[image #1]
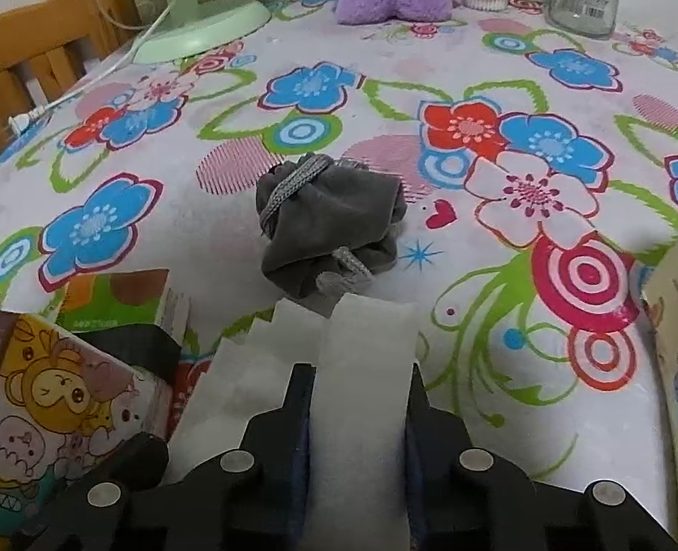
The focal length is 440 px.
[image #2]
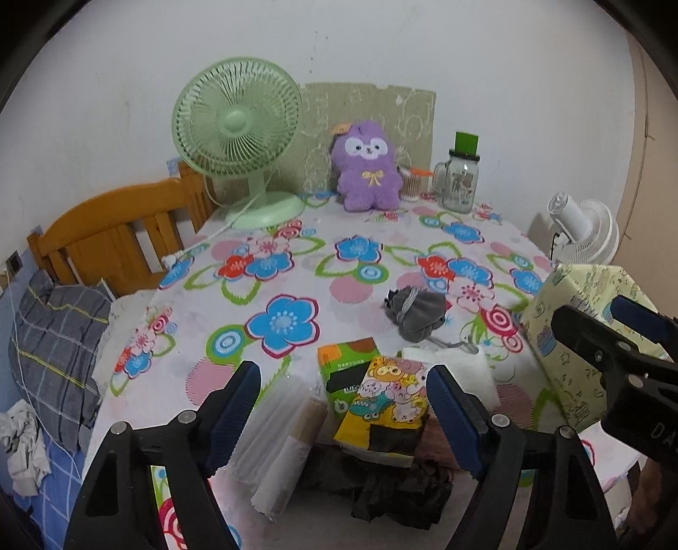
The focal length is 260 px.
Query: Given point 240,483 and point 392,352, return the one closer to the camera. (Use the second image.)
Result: Point 240,483 is in front.
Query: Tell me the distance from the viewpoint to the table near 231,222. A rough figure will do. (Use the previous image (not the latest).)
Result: Estimated at 21 cm.
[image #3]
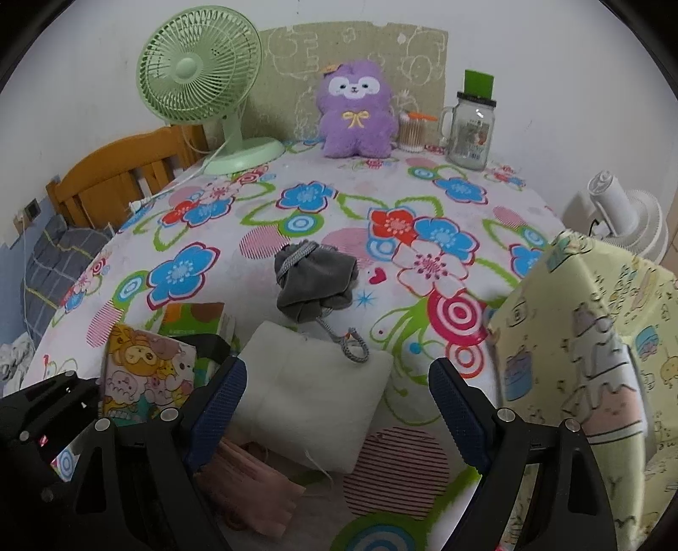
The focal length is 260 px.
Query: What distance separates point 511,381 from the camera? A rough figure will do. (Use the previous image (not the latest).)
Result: Its depth is about 21 cm.
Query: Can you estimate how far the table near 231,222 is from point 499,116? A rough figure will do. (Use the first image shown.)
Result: Estimated: 17 cm.
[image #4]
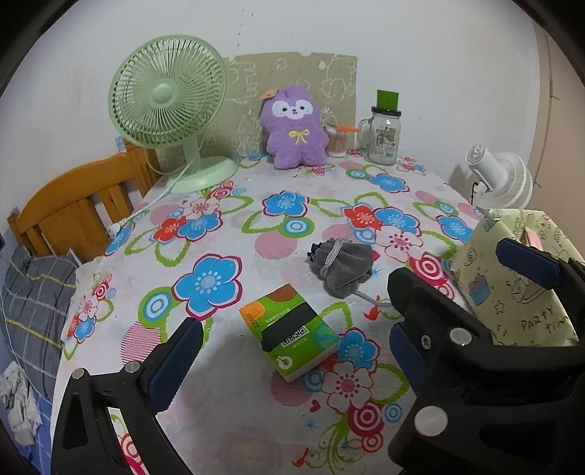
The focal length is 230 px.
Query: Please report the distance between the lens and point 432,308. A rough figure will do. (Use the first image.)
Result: It's roughly 16 cm from the lens.
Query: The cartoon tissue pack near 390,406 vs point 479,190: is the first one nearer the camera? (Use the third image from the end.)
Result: Yep
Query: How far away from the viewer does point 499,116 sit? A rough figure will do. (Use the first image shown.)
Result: Roughly 25 cm.
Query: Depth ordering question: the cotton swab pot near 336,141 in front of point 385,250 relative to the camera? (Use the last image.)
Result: Nope
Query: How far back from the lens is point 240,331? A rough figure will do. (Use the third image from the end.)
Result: The depth is 27 cm.
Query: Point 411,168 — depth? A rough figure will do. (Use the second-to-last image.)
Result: About 38 cm from the camera.
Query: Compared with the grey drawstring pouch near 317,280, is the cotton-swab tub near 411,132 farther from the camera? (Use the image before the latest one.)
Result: Yep
